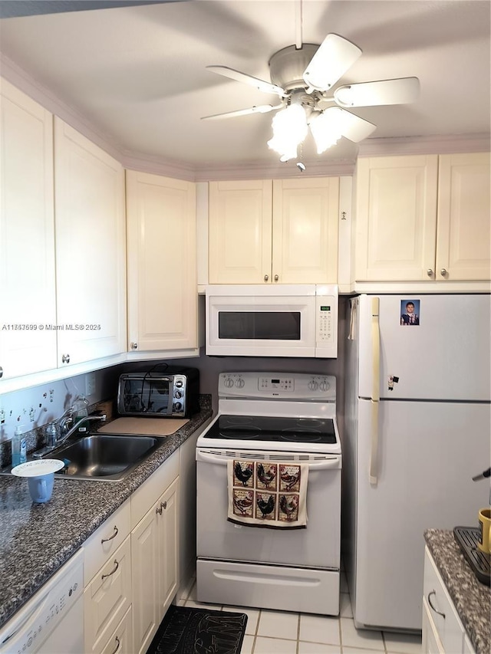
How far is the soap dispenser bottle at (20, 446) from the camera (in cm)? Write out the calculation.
Edges: (18, 426), (19, 464)
Real size ≈ 16.3 cm
Size in the image = sqrt((19 - 18)^2 + (464 - 426)^2) = 38 px
Focal length ≈ 410 px
Distance from the camera = focal length * real size / size in the image = 410 * 16.3 / 38 = 175.9 cm
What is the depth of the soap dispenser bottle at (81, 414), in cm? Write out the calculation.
Edges: (79, 395), (77, 432)
Real size ≈ 20.0 cm
Size in the image = sqrt((79 - 77)^2 + (432 - 395)^2) = 37 px
Distance from the camera = focal length * real size / size in the image = 410 * 20.0 / 37 = 221.6 cm
